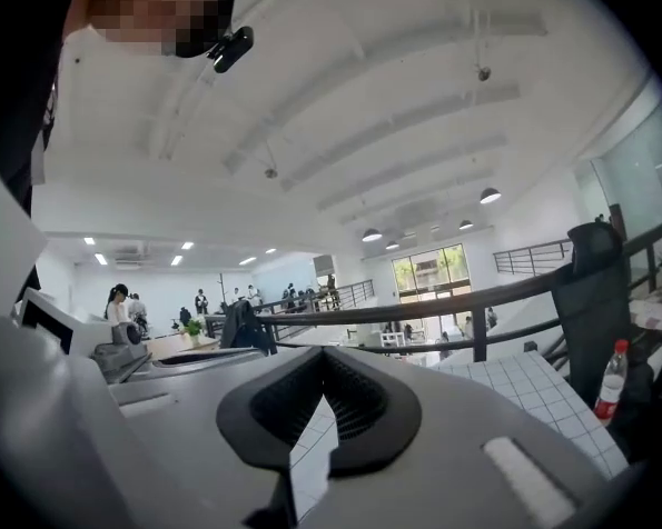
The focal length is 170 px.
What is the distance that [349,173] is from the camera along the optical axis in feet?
11.780

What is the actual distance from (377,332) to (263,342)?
234.68 inches

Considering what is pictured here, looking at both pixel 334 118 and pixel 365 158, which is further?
pixel 365 158

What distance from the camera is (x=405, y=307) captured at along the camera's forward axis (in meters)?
0.741

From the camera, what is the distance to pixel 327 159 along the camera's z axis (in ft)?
9.895

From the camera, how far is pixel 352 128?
2406mm

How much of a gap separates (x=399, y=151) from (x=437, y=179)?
1.614m

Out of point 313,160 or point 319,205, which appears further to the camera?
point 319,205

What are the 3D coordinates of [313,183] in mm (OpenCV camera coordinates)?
(-415, -1919, 3743)

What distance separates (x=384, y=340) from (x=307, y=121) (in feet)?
22.532

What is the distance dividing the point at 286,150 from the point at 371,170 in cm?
199.8

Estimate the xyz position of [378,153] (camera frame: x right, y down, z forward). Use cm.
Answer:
(100.2, -227.5, 303.4)

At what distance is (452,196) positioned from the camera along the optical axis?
4243 mm

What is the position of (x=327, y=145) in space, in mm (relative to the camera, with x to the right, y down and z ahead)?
(-47, -2209, 2711)

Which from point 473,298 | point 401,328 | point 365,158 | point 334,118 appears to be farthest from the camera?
point 401,328

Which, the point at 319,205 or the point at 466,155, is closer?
the point at 466,155

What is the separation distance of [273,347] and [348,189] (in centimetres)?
404.7

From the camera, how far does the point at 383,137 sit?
2462 mm

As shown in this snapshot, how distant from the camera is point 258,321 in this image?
126.5 centimetres

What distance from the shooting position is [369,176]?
376.4cm

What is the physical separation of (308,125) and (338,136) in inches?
23.87

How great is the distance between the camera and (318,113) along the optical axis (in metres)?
2.011

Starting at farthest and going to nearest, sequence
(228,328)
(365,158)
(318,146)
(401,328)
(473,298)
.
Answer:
(401,328)
(365,158)
(318,146)
(228,328)
(473,298)
